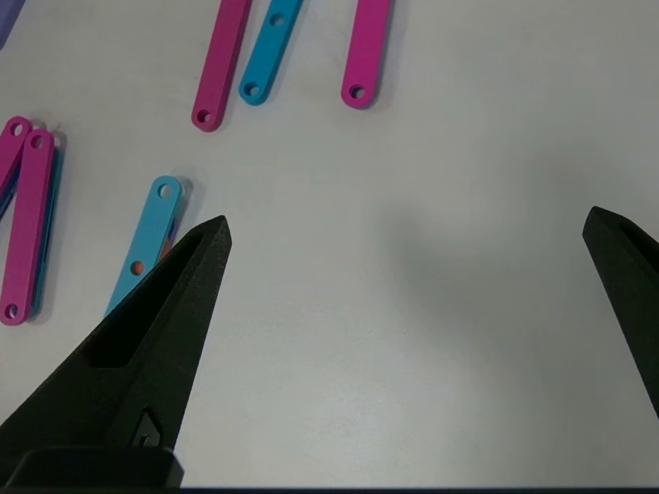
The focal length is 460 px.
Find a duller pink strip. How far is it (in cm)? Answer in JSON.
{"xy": [30, 209], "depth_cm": 29.6}
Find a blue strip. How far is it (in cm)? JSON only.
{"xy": [263, 64], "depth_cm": 29.3}
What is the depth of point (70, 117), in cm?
31.8
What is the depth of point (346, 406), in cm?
25.7
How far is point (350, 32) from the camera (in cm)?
29.7
